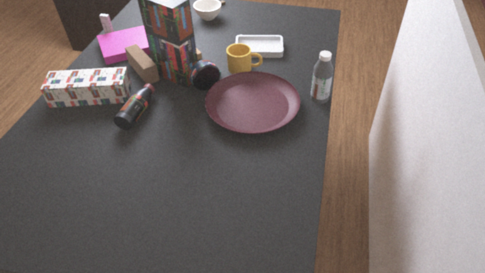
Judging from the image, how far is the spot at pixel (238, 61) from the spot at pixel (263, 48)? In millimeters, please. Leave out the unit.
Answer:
168
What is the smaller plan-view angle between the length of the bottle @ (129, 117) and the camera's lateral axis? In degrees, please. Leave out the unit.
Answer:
73
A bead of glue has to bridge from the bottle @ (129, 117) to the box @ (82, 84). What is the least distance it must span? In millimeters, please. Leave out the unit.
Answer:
22
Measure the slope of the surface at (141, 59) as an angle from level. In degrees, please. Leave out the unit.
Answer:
1
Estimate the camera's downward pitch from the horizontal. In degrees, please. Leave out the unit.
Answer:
46
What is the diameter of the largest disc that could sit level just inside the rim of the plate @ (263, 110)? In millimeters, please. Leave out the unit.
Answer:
257
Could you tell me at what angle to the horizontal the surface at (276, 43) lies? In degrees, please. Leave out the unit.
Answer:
1
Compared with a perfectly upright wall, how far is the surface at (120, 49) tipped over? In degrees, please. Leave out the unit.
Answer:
90
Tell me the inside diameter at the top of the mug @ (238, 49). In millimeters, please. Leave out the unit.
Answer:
66
